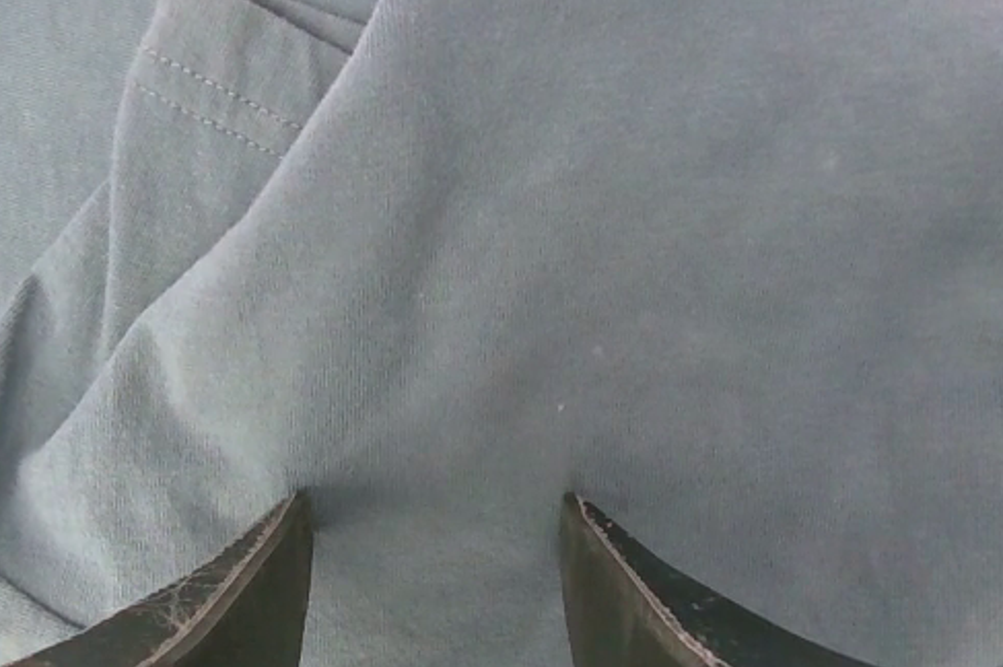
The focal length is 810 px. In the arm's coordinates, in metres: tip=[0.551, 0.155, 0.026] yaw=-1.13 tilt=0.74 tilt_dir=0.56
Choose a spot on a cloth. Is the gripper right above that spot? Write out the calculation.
Cloth: pixel (686, 264)
Where the gripper would land: (433, 517)
Offset right in the picture ≈ 0.045 m
Offset up in the picture ≈ 0.045 m
Picture right, in the arm's axes = (cos(yaw), sin(yaw)) = (cos(-1.13), sin(-1.13)) = (0.427, -0.904)
Picture up, in the arm's axes = (-sin(yaw), cos(yaw)) = (0.904, 0.427)
Move = offset right · picture right + offset up · picture up = 0.045 · (0.427, -0.904) + 0.045 · (0.904, 0.427) = (0.060, -0.021) m
New position = tip + move = (0.551, 0.155) + (0.060, -0.021) = (0.611, 0.134) m
Length of the move = √(0.060² + (-0.021)²) = 0.064 m
Lined up (within 0.02 m)? 0.064 ≥ 0.02, so no
